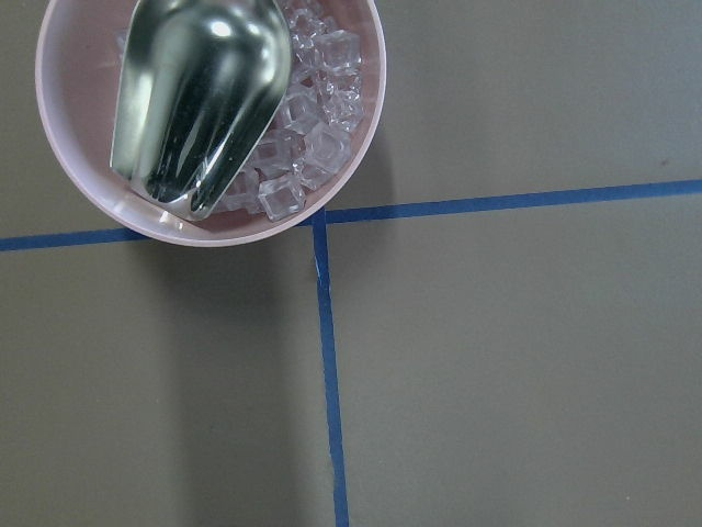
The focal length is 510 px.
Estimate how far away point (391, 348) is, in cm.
38.5
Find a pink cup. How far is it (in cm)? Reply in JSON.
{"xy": [79, 65], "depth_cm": 31.6}
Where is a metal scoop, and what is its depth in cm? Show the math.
Location: (205, 77)
Edges: (118, 96), (273, 115)
Span in the image = √((273 − 118)² + (115 − 96)²) = 156 px
Real span ≈ 9.5 cm
Distance = focal length × real span ÷ span in the image = 510 × 9.5 ÷ 156 = 31.1 cm
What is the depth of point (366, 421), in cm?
38.6
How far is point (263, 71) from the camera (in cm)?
29.4
